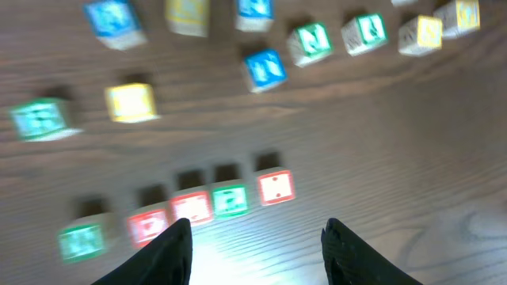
(1) Hey, how wide's the loose cubes (cm)? Leave out the unit.
Solution: 3.6
(2) Along the viewing direction, how far away is the loose cubes (cm)? Leave out the unit.
Solution: 24.6
